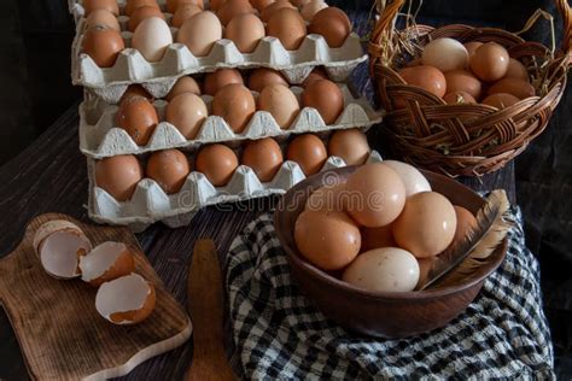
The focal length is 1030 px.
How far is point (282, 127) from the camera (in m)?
0.962
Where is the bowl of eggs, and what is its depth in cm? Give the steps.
Location: (380, 245)
Endpoints: (274, 218), (489, 274)
Span in the image = √((489 - 274)² + (274 - 218)²) = 222 px
Real span ≈ 17.0 cm
Distance from the camera = focal length × real span / span in the image = 1030 × 17.0 / 222 = 78.9 cm
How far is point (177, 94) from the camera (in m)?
0.968
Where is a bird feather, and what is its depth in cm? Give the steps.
Location: (472, 244)
Endpoints: (425, 288), (508, 201)
Span in the image = √((508 - 425)² + (288 - 201)²) = 120 px
Real span ≈ 9.3 cm
Distance from the camera = focal length × real span / span in the image = 1030 × 9.3 / 120 = 79.8 cm
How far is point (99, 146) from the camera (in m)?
0.921
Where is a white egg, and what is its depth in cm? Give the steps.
Location: (384, 270)
Endpoints: (344, 271), (418, 269)
Span in the image = √((418 - 344)² + (271 - 269)²) = 74 px
Real span ≈ 5.5 cm
Distance from the camera = focal length × real span / span in the image = 1030 × 5.5 / 74 = 76.6 cm
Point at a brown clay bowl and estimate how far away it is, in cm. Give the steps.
Location: (380, 304)
Endpoints: (281, 244), (472, 299)
Span in the image = √((472 - 281)² + (299 - 244)²) = 199 px
Real span ≈ 15.1 cm
Distance from the camera = focal length × real span / span in the image = 1030 × 15.1 / 199 = 78.2 cm
